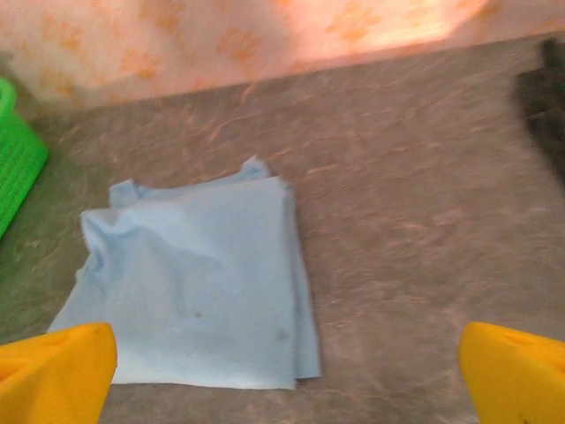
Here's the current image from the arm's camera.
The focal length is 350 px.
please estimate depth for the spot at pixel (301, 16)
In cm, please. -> That's 39.3 cm.
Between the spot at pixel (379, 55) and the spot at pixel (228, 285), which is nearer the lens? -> The spot at pixel (228, 285) is closer to the camera.
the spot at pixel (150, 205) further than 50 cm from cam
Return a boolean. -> False
